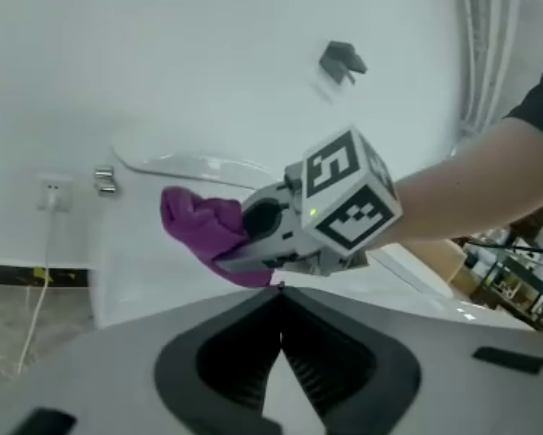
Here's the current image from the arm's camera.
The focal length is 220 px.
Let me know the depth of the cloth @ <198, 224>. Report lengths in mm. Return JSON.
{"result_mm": 199}

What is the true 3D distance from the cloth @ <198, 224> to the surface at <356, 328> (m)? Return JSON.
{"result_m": 0.162}

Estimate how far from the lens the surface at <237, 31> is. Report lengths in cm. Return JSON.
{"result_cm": 44.2}

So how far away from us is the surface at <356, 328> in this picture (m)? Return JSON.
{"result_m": 0.074}

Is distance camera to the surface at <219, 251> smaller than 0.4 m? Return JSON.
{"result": true}

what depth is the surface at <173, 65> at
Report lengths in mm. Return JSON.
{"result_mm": 417}

